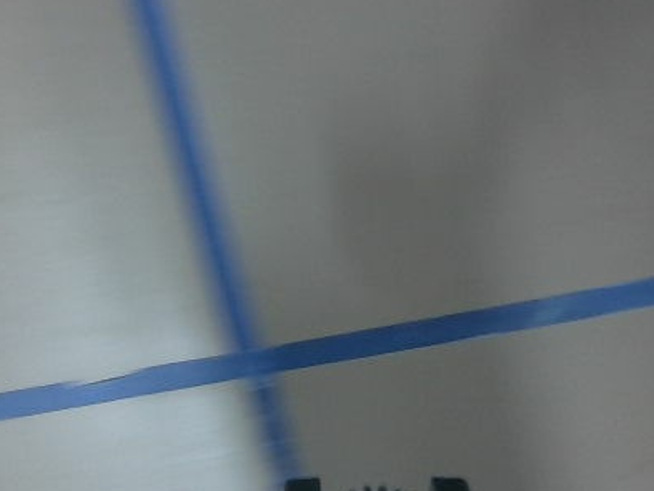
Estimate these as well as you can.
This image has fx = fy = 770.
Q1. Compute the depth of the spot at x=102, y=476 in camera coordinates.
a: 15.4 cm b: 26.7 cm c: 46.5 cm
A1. b

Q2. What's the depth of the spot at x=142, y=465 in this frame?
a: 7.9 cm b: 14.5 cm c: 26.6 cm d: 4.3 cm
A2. c

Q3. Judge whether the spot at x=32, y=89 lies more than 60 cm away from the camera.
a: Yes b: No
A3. b

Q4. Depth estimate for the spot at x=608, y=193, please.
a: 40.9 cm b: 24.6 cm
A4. b

